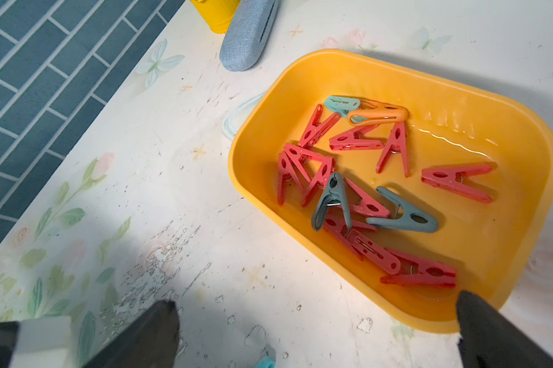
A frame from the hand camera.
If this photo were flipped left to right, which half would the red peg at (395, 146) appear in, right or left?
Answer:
left
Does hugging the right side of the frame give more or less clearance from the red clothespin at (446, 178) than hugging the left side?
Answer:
less
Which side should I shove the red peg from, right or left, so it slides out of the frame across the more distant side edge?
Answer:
right
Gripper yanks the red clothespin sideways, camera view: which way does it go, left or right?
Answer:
left
